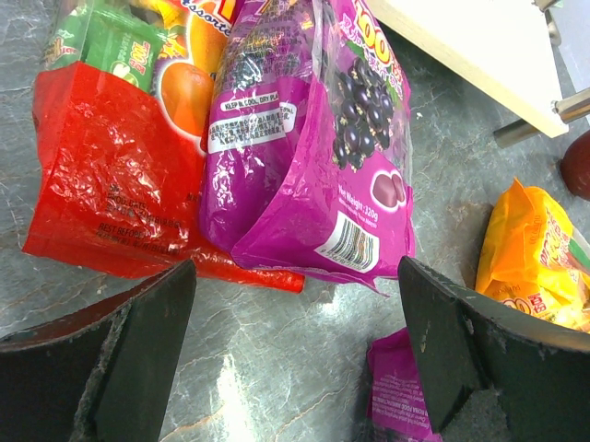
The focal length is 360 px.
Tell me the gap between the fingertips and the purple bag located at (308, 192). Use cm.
3.1 cm from the fingertips.
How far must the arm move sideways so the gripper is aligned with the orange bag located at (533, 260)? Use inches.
Close to 7.4 in right.
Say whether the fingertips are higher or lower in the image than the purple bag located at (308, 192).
The fingertips are lower in the image.
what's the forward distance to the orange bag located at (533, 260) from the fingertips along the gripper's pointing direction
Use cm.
Roughly 7.8 cm.
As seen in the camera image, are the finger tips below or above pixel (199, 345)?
The finger tips appear above pixel (199, 345) in the camera image.
